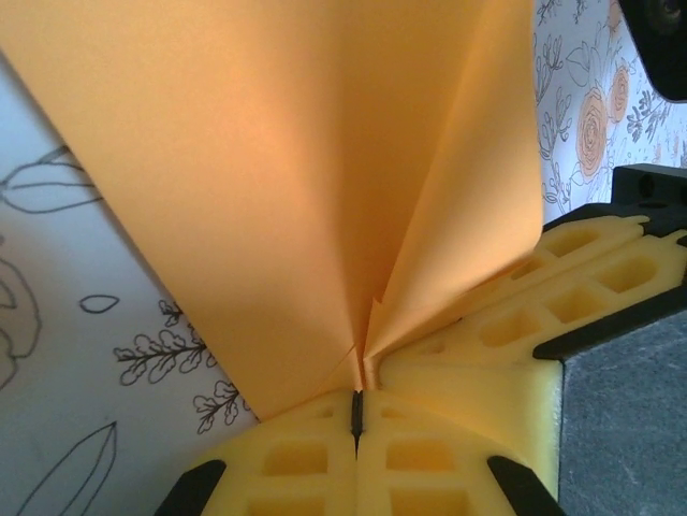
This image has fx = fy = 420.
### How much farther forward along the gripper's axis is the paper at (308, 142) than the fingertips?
Approx. 0.009 meters

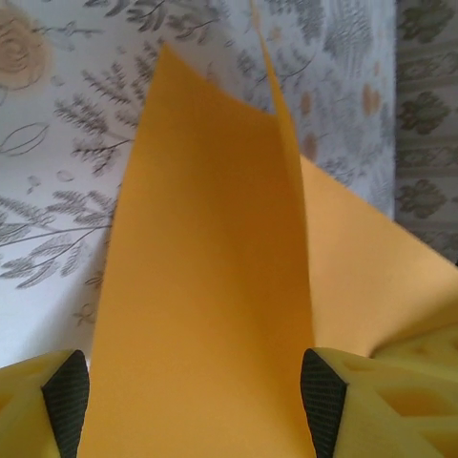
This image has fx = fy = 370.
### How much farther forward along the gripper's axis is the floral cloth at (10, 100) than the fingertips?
Approx. 0.069 meters

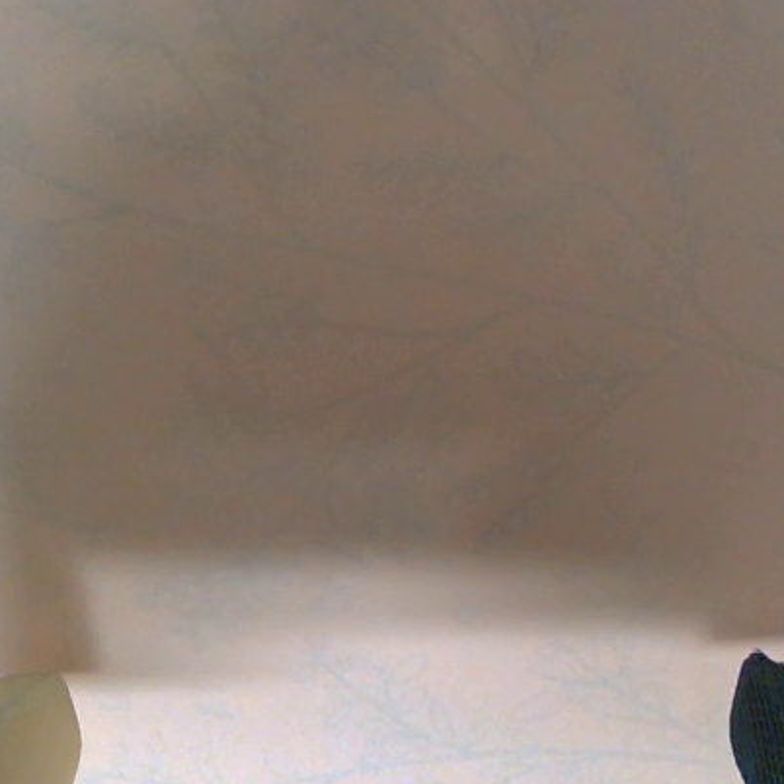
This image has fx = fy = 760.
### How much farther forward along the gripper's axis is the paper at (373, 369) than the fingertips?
Approx. 0.017 meters

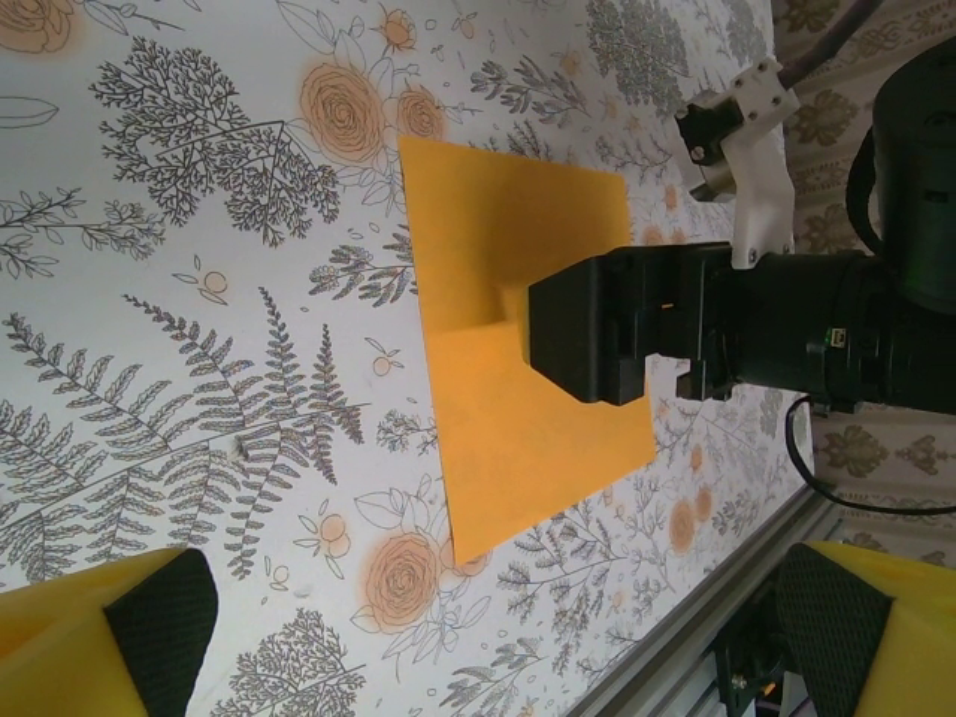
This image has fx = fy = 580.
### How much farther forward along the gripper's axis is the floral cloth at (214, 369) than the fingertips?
Approx. 0.103 meters

